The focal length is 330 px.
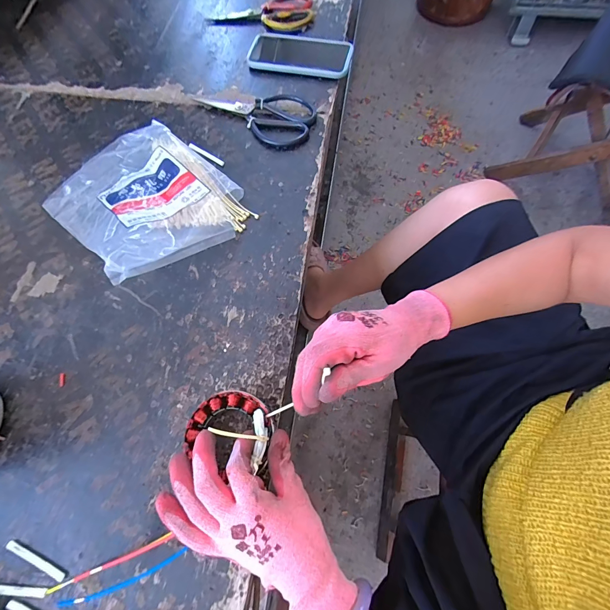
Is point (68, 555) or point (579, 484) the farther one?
point (68, 555)

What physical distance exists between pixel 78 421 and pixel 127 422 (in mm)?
55

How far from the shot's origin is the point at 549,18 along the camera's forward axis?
1.191 metres

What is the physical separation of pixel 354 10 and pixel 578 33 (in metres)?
0.841

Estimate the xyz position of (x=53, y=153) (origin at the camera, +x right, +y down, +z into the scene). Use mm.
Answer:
(-383, -231, 499)

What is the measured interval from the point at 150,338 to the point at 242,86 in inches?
17.00

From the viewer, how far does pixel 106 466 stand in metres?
0.337

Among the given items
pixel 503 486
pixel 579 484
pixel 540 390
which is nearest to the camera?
pixel 579 484

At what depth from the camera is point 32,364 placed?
380 mm

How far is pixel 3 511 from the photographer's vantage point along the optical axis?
327mm

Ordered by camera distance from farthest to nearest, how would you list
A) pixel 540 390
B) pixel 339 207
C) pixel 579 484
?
pixel 339 207, pixel 540 390, pixel 579 484

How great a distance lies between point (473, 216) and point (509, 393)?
23.5 centimetres

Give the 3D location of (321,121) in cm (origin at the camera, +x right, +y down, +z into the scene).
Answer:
(2.5, -27.6, 49.3)

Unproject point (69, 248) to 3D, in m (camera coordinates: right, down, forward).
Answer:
(-0.315, -0.075, 0.437)

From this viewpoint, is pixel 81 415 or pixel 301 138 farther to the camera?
pixel 301 138

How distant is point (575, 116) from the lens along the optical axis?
1078 millimetres

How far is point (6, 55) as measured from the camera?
58.4 cm

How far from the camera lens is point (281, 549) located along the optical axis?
25.2 centimetres

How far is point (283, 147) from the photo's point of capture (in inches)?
18.92

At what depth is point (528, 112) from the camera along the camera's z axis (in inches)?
44.33

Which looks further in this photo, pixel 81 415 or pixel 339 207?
pixel 339 207

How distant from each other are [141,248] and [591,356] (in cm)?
54.8

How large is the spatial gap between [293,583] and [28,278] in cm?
46.2
